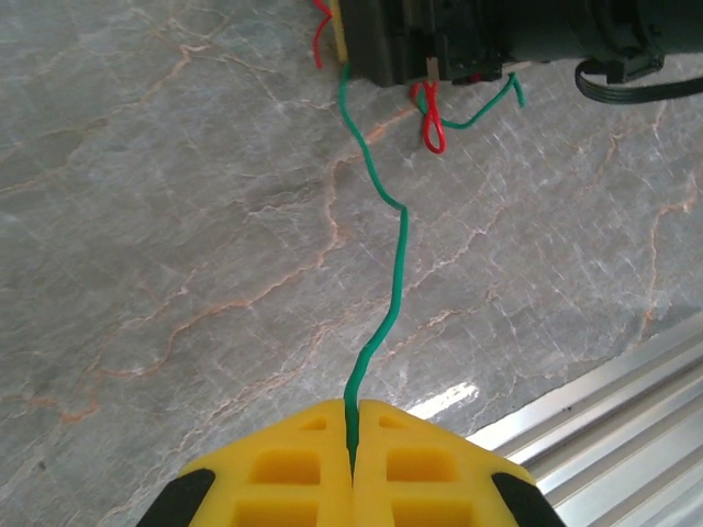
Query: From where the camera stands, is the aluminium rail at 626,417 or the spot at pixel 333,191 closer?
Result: The spot at pixel 333,191.
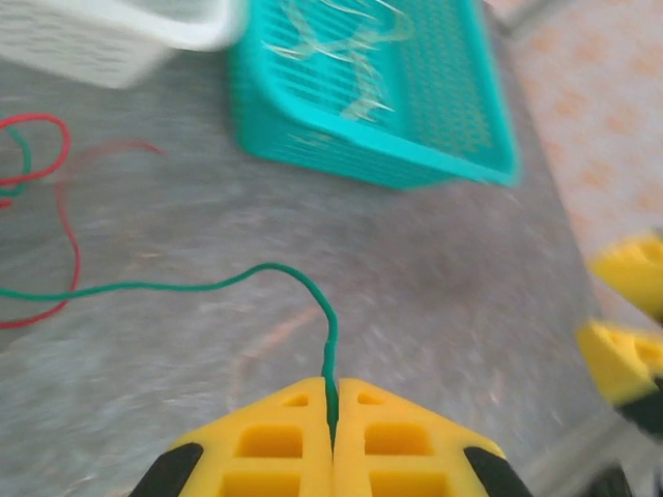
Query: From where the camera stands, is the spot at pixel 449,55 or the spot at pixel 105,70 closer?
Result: The spot at pixel 105,70.
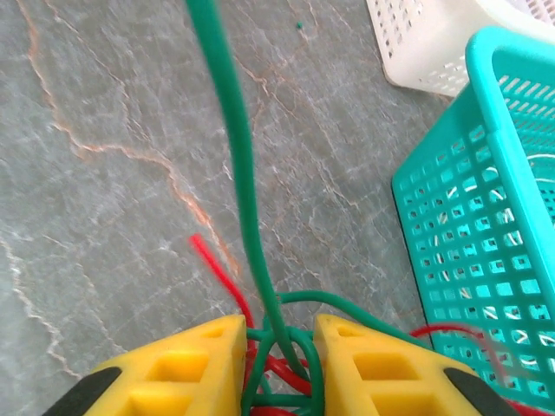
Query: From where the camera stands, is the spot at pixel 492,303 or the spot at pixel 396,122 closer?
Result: The spot at pixel 492,303.
